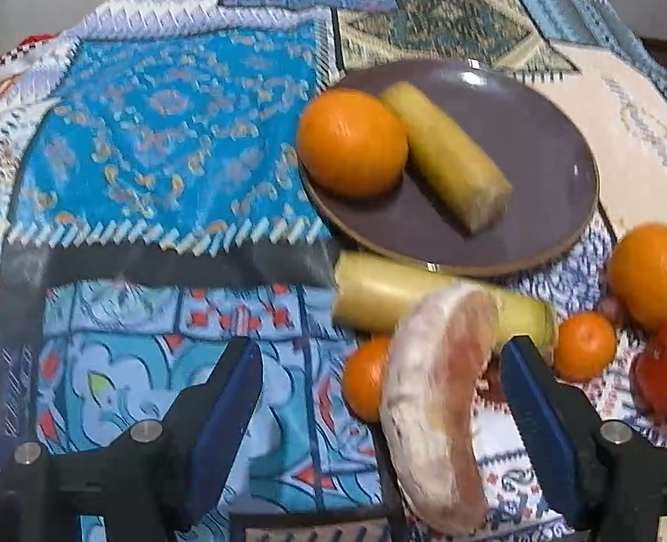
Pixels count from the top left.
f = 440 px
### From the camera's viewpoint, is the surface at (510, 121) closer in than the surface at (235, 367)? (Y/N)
N

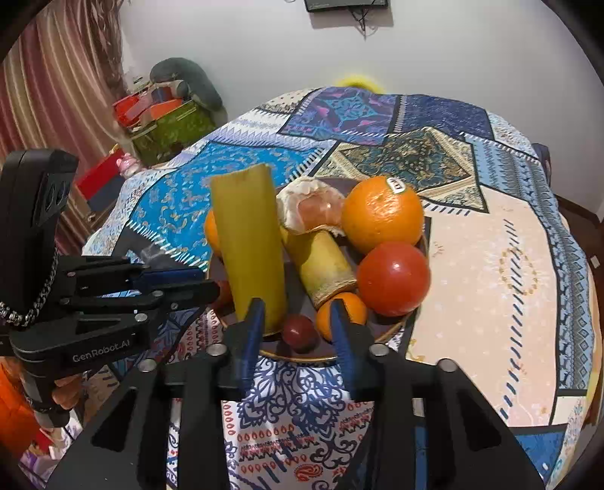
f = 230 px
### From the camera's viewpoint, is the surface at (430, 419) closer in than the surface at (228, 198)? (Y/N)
Y

